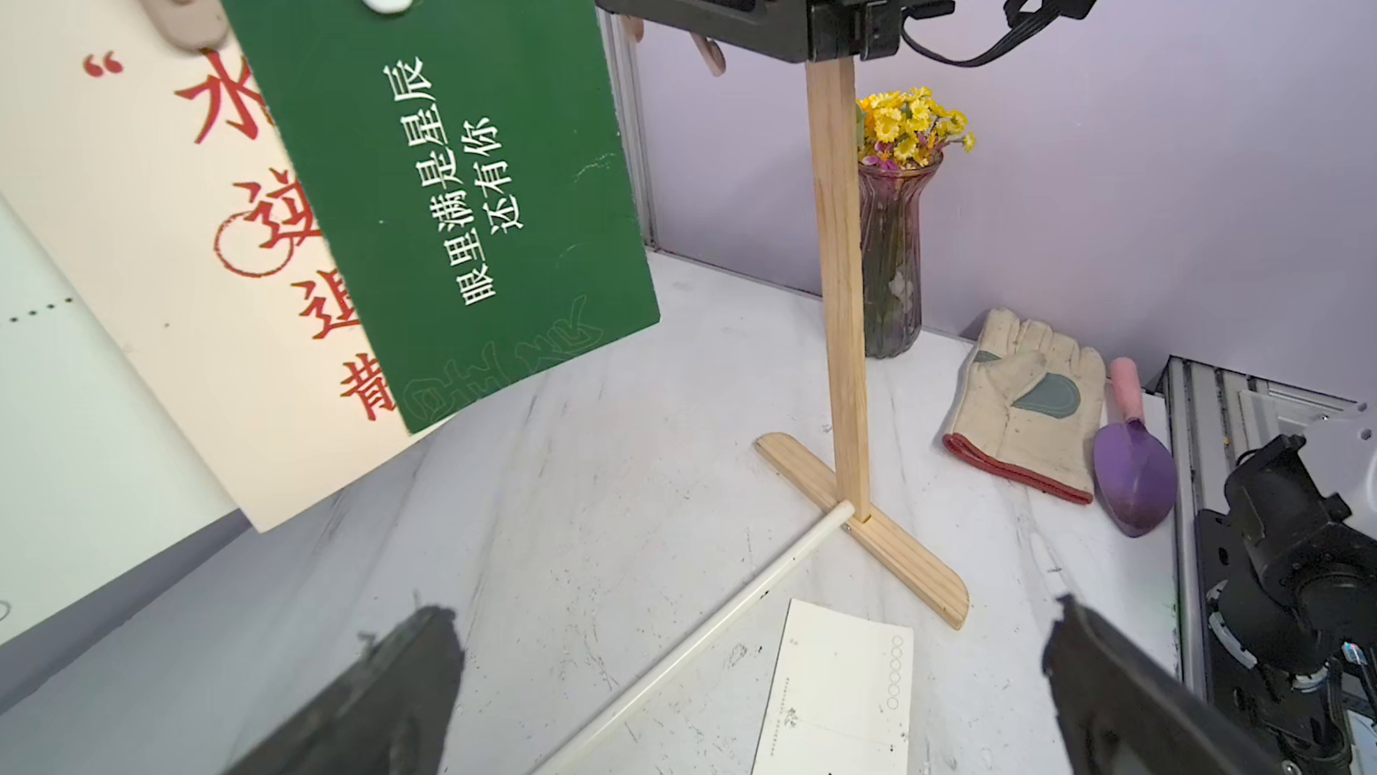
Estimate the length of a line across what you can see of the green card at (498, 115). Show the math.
True span ≈ 10.8 cm
Endpoints: (307, 196), (607, 70)
Span in the image = √((607 - 307)² + (196 - 70)²) = 325 px
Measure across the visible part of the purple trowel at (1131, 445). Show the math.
True span ≈ 6.0 cm
Endpoints: (1093, 451), (1160, 442)
Span in the image = √((1160 - 1093)² + (451 - 442)²) = 68 px
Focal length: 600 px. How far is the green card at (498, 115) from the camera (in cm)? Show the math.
Depth = focal length · true span / span in the image = 600 · 10.8 / 325 = 19.9 cm
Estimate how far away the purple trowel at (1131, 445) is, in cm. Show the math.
Depth = focal length · true span / span in the image = 600 · 6.0 / 68 = 52.9 cm
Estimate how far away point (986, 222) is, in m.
0.698
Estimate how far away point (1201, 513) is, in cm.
50.5
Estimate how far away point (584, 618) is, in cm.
45.1
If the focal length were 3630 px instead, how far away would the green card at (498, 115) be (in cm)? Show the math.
Depth = focal length · true span / span in the image = 3630 · 10.8 / 325 = 120.6 cm
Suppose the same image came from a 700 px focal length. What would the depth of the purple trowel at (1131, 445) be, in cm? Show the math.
Depth = focal length · true span / span in the image = 700 · 6.0 / 68 = 61.8 cm
